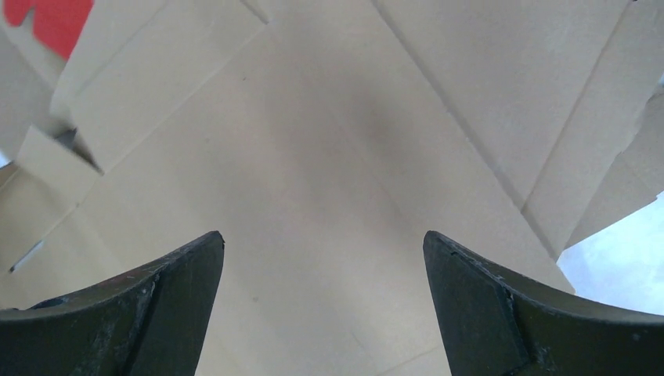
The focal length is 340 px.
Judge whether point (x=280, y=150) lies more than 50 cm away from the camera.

no

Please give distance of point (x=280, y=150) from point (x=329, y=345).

16.0 cm

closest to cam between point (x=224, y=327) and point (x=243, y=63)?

point (x=243, y=63)

